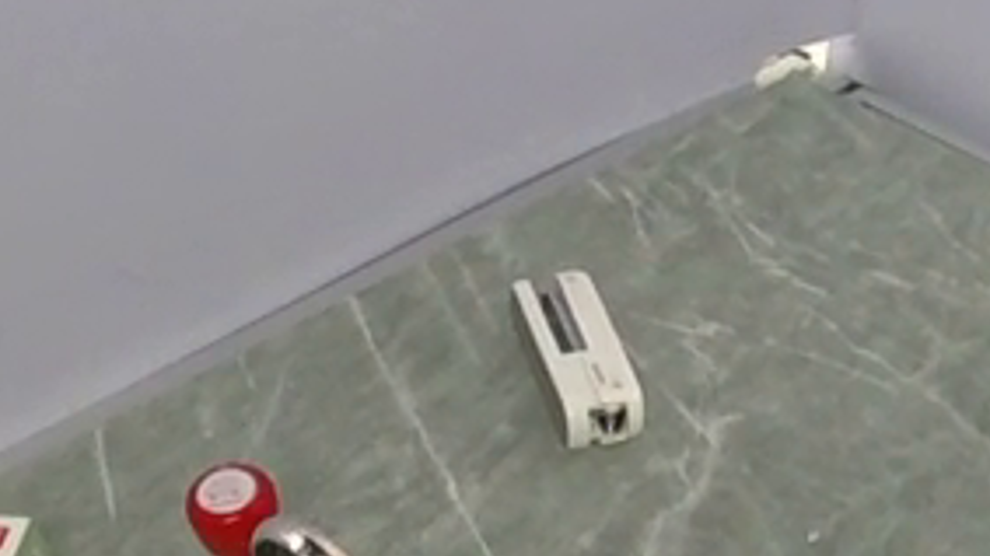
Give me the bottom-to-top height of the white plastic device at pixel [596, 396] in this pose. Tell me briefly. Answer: It's 2.8 cm tall.
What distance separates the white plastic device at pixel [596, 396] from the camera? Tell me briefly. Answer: 61.4 cm, roughly.
